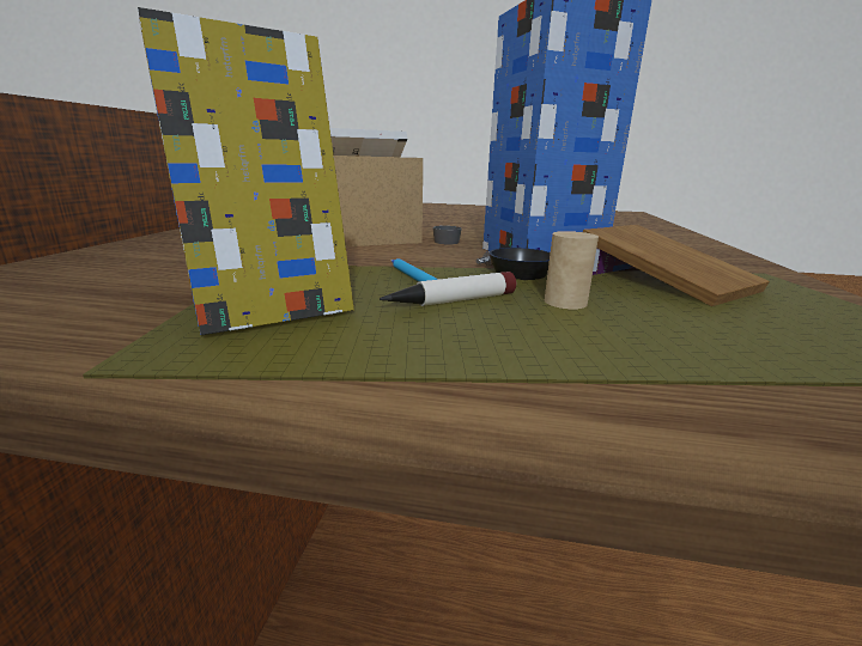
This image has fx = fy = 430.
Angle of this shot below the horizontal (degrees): 21 degrees
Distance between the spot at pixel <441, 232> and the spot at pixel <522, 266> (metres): 0.191m
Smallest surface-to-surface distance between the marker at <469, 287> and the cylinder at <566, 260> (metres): 0.023m
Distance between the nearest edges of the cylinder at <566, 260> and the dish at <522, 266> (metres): 0.041m
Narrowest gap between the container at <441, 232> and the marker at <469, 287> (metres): 0.208m
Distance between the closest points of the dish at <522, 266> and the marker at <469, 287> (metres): 0.033m
